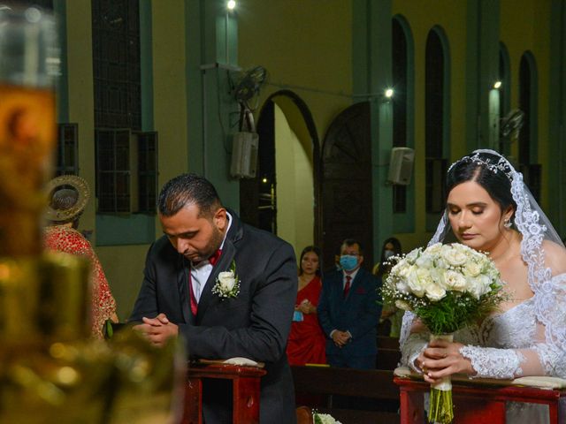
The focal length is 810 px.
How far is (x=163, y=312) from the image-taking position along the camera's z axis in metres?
3.45

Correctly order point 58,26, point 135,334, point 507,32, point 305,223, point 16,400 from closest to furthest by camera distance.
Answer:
point 16,400 → point 135,334 → point 58,26 → point 305,223 → point 507,32

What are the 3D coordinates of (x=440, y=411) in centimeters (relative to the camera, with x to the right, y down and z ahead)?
(61, 77, 312)

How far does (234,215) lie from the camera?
135 inches

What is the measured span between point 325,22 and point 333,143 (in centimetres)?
215

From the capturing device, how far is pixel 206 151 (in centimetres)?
1138

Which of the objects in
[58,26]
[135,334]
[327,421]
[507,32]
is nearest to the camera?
[135,334]

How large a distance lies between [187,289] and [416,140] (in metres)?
14.1

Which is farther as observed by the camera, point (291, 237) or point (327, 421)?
point (291, 237)

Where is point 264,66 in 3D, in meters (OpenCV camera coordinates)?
(-0.29, -2.30, 12.87)

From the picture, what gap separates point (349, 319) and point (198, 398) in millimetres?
4828

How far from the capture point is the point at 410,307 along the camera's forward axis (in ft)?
10.3

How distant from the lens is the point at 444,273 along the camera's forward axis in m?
3.00

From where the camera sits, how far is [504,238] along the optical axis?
142 inches

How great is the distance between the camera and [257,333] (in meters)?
3.23

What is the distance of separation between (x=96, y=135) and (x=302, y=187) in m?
5.62

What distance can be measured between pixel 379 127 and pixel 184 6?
5483 mm

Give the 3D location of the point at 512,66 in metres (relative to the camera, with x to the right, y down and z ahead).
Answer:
(5.65, -3.58, 20.05)

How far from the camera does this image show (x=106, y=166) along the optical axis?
396 inches

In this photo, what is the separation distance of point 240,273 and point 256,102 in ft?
30.1

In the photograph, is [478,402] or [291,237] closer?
[478,402]

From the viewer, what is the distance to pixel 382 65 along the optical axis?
612 inches

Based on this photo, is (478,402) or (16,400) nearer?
(16,400)
